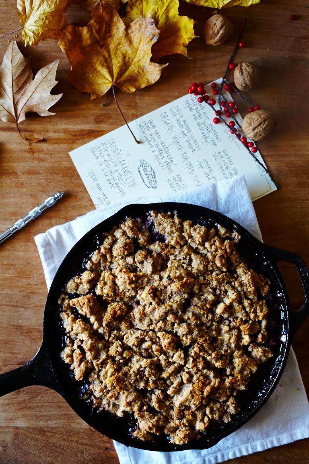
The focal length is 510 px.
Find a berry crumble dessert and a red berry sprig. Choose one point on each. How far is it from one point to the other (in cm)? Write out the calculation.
Berry crumble dessert: at (165, 326), depth ~ 49.7 cm
Red berry sprig: at (220, 118), depth ~ 59.0 cm
Gap across the image ~ 23.4 cm
Depth gap = 59.0 - 49.7 = 9.3 cm
Distance = sqrt(gap across the image**2 + depth gap**2) = sqrt(23.4**2 + 9.3**2) = 25.2 cm
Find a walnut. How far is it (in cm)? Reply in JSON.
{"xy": [258, 124], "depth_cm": 56.5}
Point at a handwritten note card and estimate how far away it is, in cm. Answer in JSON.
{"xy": [167, 155], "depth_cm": 58.8}
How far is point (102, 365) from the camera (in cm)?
49.7
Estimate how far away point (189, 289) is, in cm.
50.2
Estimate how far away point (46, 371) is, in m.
0.501
